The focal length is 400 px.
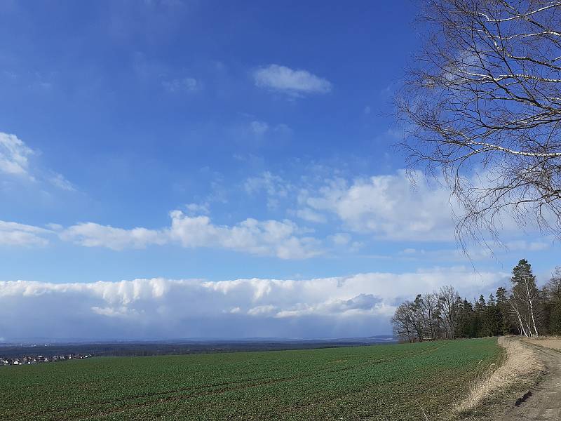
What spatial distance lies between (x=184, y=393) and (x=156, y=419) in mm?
8596

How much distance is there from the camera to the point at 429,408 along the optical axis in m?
14.4

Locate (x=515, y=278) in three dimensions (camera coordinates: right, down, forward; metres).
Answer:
(46.18, 13.46, 78.44)

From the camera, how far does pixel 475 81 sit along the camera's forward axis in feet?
17.6

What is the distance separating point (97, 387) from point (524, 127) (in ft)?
109

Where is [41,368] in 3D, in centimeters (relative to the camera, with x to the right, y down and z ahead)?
(-3323, 2194, 5528)

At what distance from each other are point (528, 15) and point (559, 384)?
1861 centimetres

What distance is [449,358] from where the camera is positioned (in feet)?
128

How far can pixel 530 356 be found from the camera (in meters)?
29.4

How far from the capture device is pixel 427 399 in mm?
16656

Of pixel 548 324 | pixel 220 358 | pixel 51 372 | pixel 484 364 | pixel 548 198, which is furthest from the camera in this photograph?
pixel 548 324

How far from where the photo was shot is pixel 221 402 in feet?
63.1

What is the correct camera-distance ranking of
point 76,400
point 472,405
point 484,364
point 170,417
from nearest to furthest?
point 472,405 → point 170,417 → point 76,400 → point 484,364

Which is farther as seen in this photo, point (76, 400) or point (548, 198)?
point (76, 400)

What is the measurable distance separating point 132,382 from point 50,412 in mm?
13597

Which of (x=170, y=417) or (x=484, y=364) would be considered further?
(x=484, y=364)

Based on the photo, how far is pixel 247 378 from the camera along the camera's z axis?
103 feet

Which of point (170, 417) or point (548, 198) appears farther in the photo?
point (170, 417)

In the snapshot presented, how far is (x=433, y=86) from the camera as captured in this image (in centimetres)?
562

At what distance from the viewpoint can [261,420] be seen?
1422 cm

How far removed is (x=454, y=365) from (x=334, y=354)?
33.6 metres

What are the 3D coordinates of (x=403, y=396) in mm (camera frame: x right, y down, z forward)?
(5565, 8387, 18016)

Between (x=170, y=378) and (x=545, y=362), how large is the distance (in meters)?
28.1
